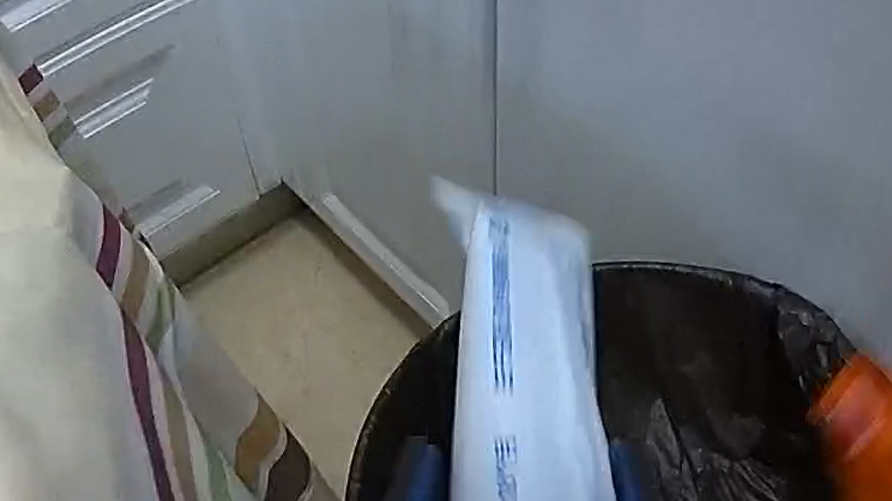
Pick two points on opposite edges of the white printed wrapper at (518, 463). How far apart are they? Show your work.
Real size ≈ 2.4 cm
Opposite edges: (450, 464), (610, 462)
Apparent size = sqrt((610 - 450)^2 + (464 - 462)^2) = 160 px
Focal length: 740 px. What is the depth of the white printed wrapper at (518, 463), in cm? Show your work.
Depth = focal length * real size / apparent size = 740 * 2.4 / 160 = 11.1 cm
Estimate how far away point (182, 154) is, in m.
0.783
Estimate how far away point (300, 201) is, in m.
0.984
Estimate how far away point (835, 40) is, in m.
0.279
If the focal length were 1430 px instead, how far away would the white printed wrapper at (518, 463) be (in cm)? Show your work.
Depth = focal length * real size / apparent size = 1430 * 2.4 / 160 = 21.4 cm
